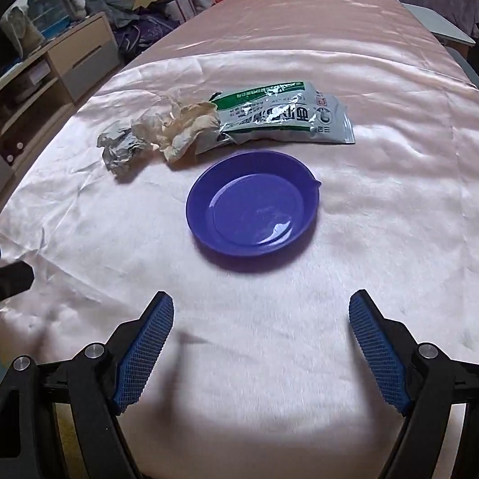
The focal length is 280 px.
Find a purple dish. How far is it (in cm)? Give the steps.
Location: (253, 203)
Edge pixels: (187, 198), (316, 208)
Size in the image = sqrt((316 - 187)^2 + (208 - 198)^2) = 129 px
Real size ≈ 7.7 cm
Depth = focal length * real size / size in the image = 280 * 7.7 / 129 = 16.7 cm
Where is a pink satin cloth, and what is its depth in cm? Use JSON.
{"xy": [260, 409], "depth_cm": 10.4}
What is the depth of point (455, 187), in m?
0.156
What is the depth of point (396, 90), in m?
0.225
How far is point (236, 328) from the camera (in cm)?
13.0
